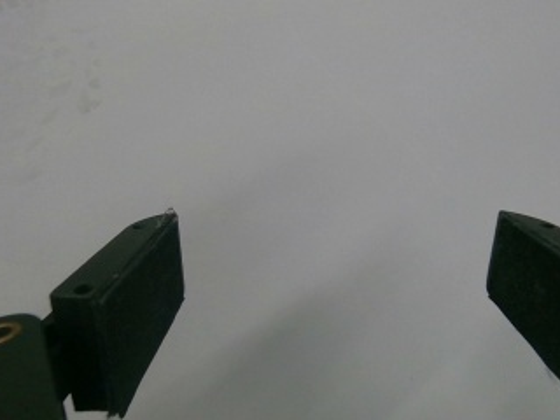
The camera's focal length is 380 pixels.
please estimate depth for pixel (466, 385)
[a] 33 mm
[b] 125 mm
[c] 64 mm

b

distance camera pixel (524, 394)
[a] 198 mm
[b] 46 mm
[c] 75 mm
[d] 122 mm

d

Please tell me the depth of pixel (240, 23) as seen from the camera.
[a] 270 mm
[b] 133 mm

a

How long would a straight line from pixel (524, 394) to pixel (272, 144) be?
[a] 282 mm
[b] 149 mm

b

